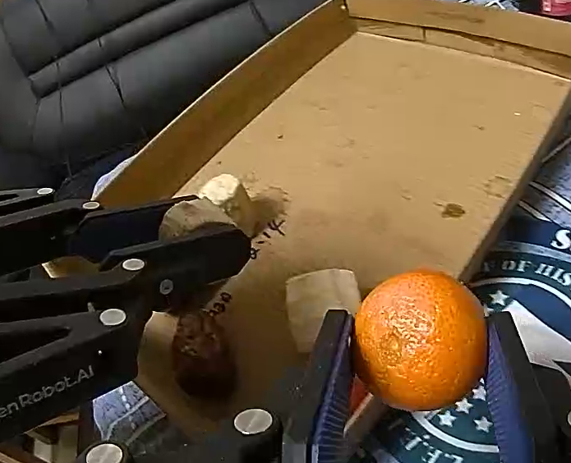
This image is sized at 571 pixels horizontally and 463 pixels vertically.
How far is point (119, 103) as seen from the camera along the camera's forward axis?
1.15 metres

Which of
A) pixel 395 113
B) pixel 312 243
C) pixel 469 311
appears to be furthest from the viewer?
pixel 395 113

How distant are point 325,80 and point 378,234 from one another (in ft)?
0.50

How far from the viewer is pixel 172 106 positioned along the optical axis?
115.6cm

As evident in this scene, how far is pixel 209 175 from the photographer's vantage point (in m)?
0.33

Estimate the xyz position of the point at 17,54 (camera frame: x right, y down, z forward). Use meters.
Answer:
(-0.721, -0.422, 1.122)

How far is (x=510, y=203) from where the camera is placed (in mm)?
201

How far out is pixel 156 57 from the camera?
1.11 meters

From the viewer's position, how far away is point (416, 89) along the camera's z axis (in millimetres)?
317

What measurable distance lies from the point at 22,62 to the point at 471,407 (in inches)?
51.76

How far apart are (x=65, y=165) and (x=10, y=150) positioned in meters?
0.19

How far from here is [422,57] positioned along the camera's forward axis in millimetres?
340

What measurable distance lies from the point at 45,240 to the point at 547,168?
0.24 meters

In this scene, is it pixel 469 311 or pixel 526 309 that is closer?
pixel 469 311

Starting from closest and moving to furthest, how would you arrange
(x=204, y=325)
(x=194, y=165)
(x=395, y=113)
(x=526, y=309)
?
(x=526, y=309), (x=204, y=325), (x=395, y=113), (x=194, y=165)

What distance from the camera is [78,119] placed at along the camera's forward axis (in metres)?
1.17

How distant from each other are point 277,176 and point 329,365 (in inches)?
8.54

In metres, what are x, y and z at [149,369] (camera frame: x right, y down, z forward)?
(-0.070, 0.067, 0.238)

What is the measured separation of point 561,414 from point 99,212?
0.531 ft

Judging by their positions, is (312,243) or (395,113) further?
(395,113)

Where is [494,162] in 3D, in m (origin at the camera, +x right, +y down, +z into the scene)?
(0.113, -0.037, 0.257)

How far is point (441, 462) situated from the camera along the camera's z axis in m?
0.18

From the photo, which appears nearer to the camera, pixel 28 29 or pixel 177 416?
pixel 177 416
